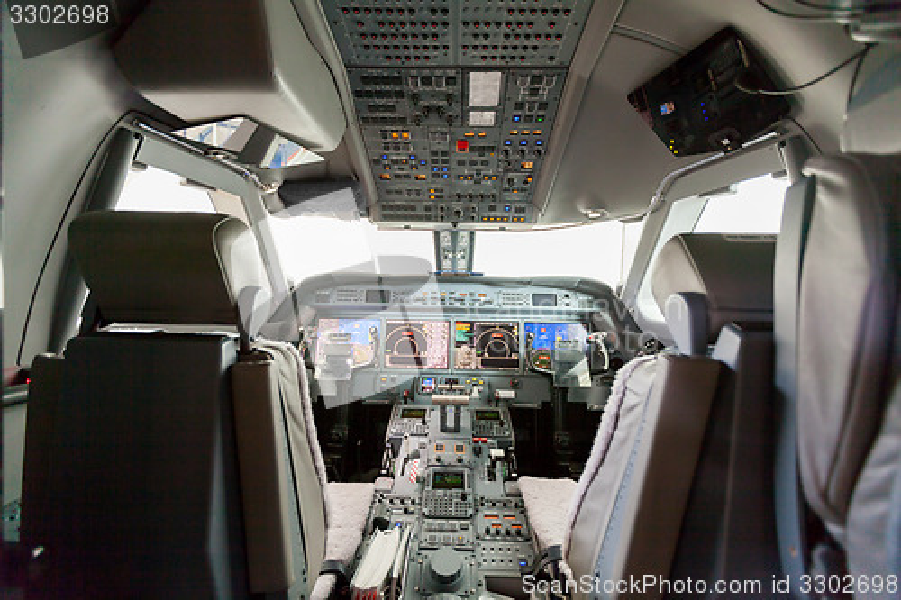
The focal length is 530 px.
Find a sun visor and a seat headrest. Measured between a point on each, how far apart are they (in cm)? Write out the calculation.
Sun visor: pixel (321, 200), depth ≈ 197.8 cm
Seat headrest: pixel (172, 267), depth ≈ 82.9 cm
Offset in the image plane ≈ 32.3 cm
Depth offset = 197.8 − 82.9 = 114.9 cm
Distance = √(offset in the image plane² + depth offset²) = √(32.3² + 114.9²) = 119.4 cm
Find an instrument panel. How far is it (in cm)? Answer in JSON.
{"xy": [464, 339], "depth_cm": 226.2}
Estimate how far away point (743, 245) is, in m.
0.83
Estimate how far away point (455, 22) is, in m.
1.16
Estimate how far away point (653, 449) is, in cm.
78.0
